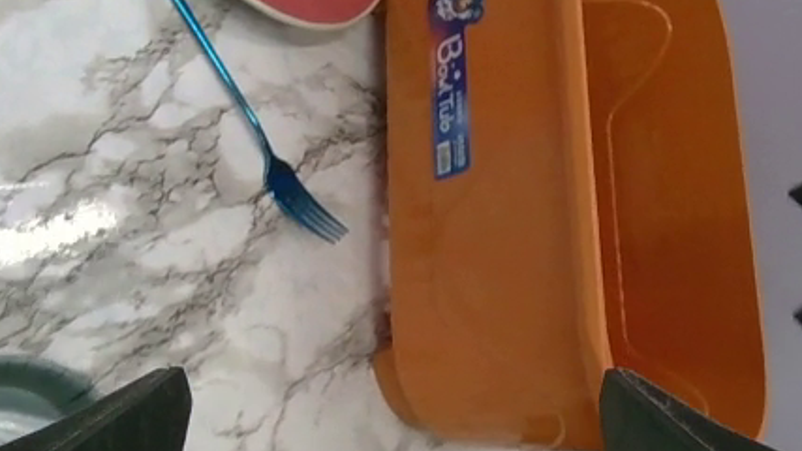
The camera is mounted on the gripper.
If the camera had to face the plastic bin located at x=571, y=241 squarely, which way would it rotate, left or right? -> right
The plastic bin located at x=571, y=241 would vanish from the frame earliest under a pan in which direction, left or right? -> left
